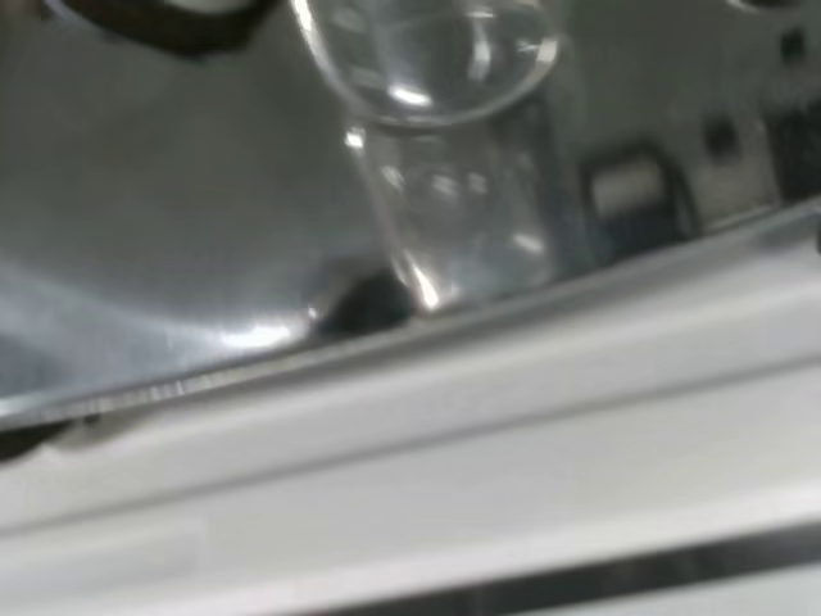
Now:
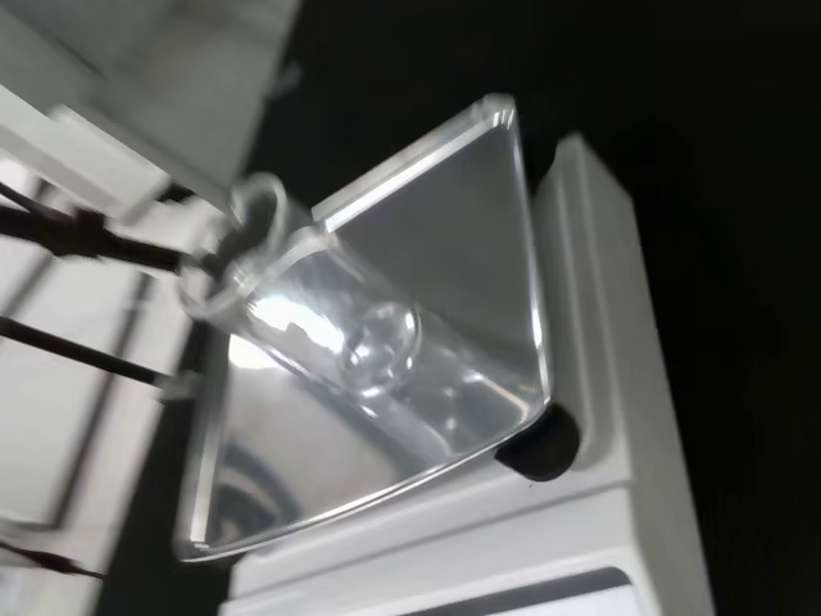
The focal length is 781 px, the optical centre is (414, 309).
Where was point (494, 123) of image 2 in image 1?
out of view
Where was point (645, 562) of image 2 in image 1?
out of view
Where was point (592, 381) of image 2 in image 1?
out of view
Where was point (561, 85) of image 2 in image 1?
out of view
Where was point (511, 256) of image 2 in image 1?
out of view
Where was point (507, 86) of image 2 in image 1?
out of view
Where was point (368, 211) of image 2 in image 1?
out of view
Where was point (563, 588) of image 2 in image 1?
out of view
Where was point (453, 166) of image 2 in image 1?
out of view
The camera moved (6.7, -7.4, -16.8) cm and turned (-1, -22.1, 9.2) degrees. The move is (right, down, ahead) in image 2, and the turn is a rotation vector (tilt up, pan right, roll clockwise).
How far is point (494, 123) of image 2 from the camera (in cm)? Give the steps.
Match in image 1: out of view, so can't triangulate
Depth by eye ≈ 33.1 cm
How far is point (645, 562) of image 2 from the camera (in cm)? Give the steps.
Match in image 1: out of view, so can't triangulate
Depth by eye ≈ 22.6 cm
